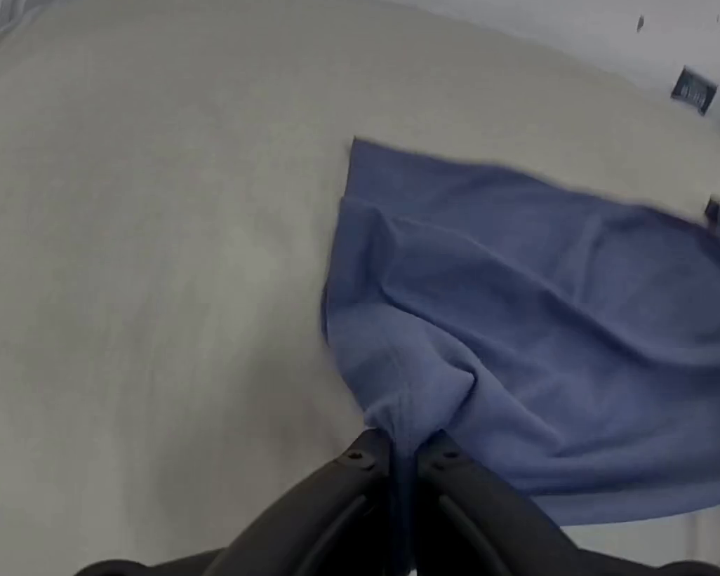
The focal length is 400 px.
In this image, the depth of the spot at (140, 514) is roughly 14 centimeters.
As the crow flies, the spot at (628, 229) to the spot at (621, 518) is 25 centimeters.
The camera depth at the spot at (628, 229) is 30 centimeters.
The depth of the spot at (686, 227) exceeds that of the spot at (214, 346) by 12 centimeters.
